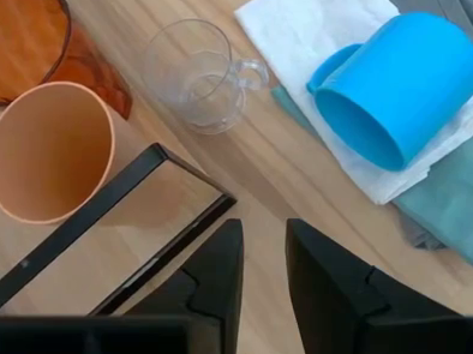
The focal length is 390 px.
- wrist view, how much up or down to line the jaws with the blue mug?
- Up 17 mm.
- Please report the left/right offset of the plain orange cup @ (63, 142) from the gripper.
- Left 118 mm.
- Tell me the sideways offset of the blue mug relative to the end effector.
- Right 91 mm.
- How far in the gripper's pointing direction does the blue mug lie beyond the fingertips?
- Roughly 154 mm.
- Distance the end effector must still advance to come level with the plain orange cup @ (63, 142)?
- Roughly 138 mm.
